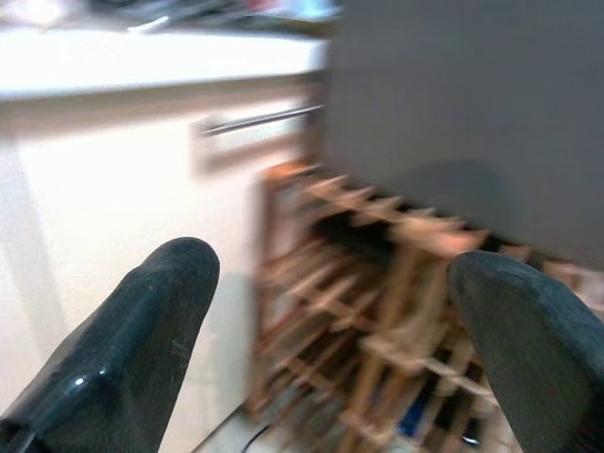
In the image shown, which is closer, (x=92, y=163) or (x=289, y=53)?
(x=92, y=163)

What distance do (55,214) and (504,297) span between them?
38.0 centimetres

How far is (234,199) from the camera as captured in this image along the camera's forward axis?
54.1 centimetres

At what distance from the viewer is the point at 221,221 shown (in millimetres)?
538

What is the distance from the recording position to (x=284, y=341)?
777mm

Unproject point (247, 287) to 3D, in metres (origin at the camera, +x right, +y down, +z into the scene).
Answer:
(-0.094, 0.100, 0.666)

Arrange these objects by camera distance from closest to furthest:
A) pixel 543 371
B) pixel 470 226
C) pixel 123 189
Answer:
pixel 543 371
pixel 123 189
pixel 470 226

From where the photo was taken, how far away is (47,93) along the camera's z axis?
29.5 centimetres

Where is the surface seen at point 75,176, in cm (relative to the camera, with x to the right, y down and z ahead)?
(-20.6, -4.8, 34.9)

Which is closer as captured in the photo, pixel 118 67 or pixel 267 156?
pixel 118 67

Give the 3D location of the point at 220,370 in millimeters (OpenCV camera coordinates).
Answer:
(-155, 268, 733)

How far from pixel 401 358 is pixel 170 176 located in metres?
0.379

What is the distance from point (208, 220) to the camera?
0.515m

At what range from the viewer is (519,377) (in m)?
0.074

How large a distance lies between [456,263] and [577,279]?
0.427 m

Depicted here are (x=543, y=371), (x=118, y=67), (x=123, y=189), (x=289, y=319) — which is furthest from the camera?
(x=289, y=319)

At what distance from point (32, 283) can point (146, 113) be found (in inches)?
7.58

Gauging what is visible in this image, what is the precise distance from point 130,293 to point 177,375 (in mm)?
21

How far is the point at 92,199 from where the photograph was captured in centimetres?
37.3

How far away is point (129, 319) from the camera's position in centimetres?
6.3

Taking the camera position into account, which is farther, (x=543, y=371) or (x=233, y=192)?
(x=233, y=192)

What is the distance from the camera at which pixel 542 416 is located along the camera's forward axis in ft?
0.225

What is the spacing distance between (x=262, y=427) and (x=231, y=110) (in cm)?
74.7
